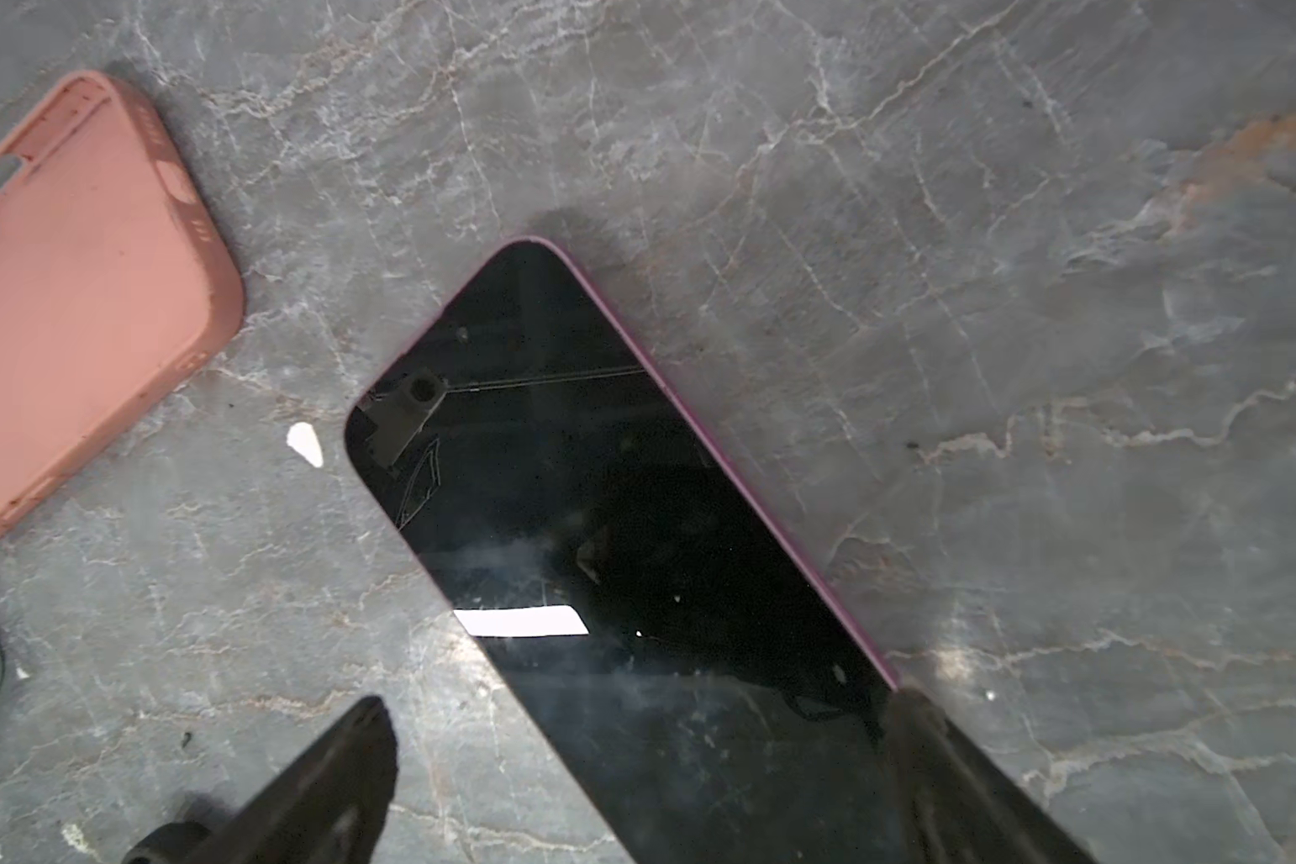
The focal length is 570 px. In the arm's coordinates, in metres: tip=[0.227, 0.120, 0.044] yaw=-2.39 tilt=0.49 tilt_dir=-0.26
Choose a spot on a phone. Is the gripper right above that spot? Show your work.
Phone: pixel (593, 534)
Where the gripper would land: (668, 645)
Error right in the image ≈ -0.016 m
Error up in the image ≈ 0.022 m
Image right, in the arm's axes = (cos(yaw), sin(yaw)) = (cos(-2.39), sin(-2.39)) = (-0.731, -0.683)
Image up, in the arm's axes = (-sin(yaw), cos(yaw)) = (0.683, -0.731)
Move = error right × image right + error up × image up = -0.016 × (-0.731, -0.683) + 0.022 × (0.683, -0.731) = (0.027, -0.005) m
Target = tip + move = (0.227, 0.120) + (0.027, -0.005) = (0.254, 0.115) m
Distance to move = √(0.027² + (-0.005)²) = 0.027 m
Lined up (within 0.02 m)? 0.027 ≥ 0.02, so no
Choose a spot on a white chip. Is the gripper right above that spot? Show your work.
White chip: pixel (307, 445)
Where the gripper would land: (668, 645)
Error right in the image ≈ -0.097 m
Error up in the image ≈ 0.038 m
Image right, in the arm's axes = (cos(yaw), sin(yaw)) = (cos(-2.39), sin(-2.39)) = (-0.731, -0.683)
Image up, in the arm's axes = (-sin(yaw), cos(yaw)) = (0.683, -0.731)
Move = error right × image right + error up × image up = -0.097 × (-0.731, -0.683) + 0.038 × (0.683, -0.731) = (0.097, 0.038) m
Target = tip + move = (0.227, 0.120) + (0.097, 0.038) = (0.324, 0.158) m
Distance to move = √(0.097² + 0.038²) = 0.104 m
Lined up (within 0.02 m)? 0.104 ≥ 0.02, so no
